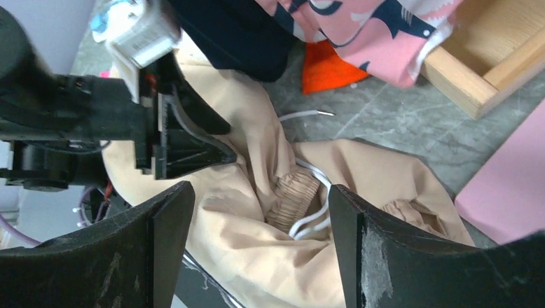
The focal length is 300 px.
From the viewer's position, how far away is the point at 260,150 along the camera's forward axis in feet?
1.014

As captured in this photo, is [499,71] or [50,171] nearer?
[499,71]

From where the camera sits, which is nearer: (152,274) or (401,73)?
(152,274)

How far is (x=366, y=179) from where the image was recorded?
29.7cm

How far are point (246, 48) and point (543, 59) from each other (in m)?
0.245

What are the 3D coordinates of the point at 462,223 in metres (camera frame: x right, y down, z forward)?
(0.163, 0.060, 0.258)

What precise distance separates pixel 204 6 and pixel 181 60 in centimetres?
21.9

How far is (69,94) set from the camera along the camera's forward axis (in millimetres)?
236

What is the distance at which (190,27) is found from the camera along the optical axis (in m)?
0.272

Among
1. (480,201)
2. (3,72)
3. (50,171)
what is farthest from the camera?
(50,171)

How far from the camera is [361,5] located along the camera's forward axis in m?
0.198

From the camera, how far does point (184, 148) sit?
10.97 inches

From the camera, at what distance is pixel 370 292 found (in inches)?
3.26

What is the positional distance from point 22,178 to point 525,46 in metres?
0.549

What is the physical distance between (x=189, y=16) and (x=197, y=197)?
0.548 ft

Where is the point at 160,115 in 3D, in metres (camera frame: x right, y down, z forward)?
(-0.093, -0.032, 0.252)

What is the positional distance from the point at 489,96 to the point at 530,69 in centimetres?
3.6

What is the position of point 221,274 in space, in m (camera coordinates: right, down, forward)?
(-0.042, 0.101, 0.254)

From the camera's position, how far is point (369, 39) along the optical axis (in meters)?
0.259

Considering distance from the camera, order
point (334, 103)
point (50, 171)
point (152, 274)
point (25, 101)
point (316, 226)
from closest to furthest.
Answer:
point (152, 274) → point (25, 101) → point (316, 226) → point (334, 103) → point (50, 171)

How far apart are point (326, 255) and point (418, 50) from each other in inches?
7.02

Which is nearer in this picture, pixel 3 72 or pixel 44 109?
pixel 3 72

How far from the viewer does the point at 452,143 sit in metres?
0.273
